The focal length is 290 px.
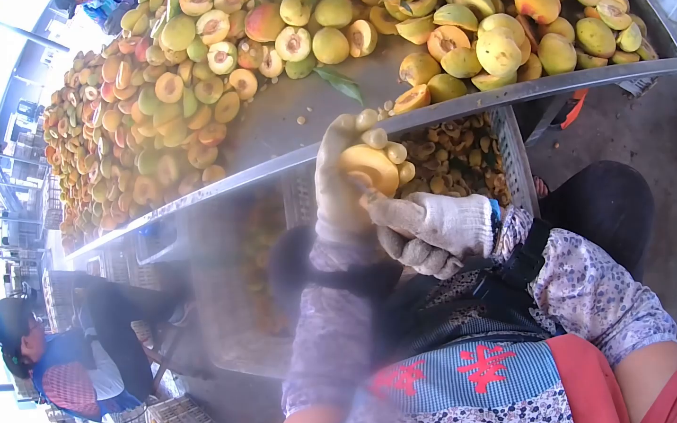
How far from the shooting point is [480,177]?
59.8 cm

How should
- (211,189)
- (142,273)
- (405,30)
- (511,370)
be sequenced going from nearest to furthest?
(511,370), (405,30), (211,189), (142,273)

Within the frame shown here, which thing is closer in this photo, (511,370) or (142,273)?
(511,370)

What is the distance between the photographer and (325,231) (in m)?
0.31

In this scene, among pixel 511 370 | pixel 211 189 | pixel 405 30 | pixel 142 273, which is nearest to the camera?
pixel 511 370

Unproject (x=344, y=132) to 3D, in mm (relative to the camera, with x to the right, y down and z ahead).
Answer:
(6, -79, 286)

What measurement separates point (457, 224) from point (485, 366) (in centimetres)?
13.2

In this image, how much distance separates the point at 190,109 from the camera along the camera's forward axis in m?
0.47

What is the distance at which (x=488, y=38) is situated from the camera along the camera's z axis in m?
0.24

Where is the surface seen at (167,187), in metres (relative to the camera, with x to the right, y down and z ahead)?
(-0.346, -0.044, 0.512)

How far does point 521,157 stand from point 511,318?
269 millimetres

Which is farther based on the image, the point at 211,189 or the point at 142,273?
the point at 142,273

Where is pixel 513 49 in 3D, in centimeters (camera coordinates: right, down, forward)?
(18.3, -17.2, 23.2)

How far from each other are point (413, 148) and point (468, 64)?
0.33 meters

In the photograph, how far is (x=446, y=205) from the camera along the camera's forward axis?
0.864ft

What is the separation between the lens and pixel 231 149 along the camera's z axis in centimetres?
49.7

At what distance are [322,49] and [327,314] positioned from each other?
0.36 m

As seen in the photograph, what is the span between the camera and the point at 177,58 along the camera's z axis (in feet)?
1.40

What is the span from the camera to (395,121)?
1.070 feet

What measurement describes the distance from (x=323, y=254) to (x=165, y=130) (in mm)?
400

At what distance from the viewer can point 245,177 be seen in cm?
41.6

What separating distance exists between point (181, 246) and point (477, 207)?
906 millimetres

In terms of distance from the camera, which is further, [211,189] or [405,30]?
[211,189]
